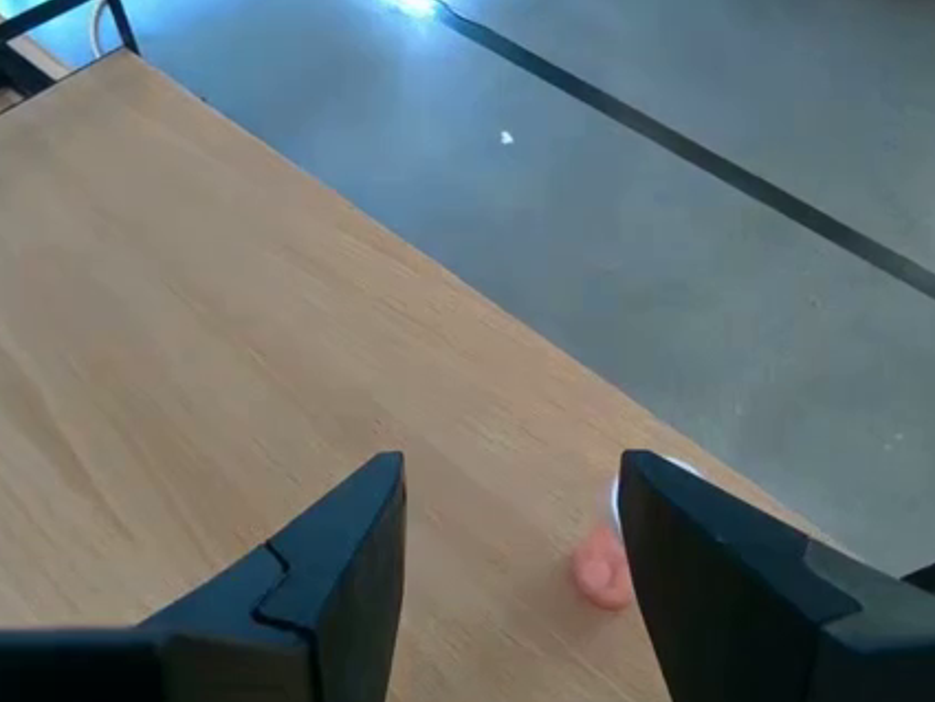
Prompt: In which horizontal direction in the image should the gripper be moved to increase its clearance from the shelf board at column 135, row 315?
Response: right

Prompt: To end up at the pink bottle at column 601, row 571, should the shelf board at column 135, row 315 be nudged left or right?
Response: right

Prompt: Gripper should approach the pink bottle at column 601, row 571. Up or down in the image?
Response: down

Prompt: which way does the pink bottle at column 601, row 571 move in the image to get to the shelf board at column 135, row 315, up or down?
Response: up

